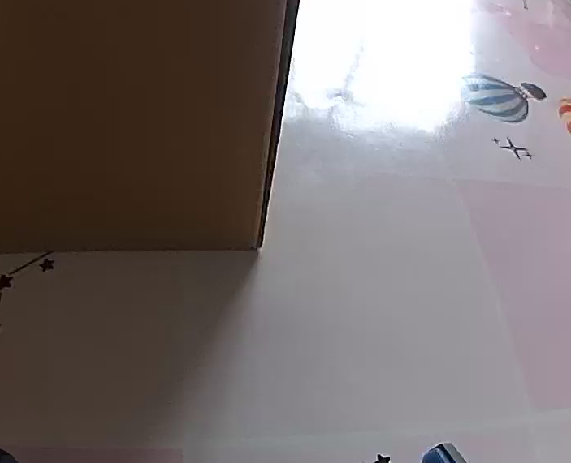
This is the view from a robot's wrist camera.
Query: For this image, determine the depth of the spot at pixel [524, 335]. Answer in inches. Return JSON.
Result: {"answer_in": 5.7}
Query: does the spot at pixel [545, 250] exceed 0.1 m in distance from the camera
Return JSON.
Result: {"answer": true}
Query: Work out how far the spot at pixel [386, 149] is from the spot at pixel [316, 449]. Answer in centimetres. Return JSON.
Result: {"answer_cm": 11.4}
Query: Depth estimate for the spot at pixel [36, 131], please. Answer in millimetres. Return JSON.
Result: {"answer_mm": 99}
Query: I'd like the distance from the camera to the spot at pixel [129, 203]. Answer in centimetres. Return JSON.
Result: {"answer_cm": 12.4}
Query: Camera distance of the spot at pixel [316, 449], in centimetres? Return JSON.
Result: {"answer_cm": 11.5}
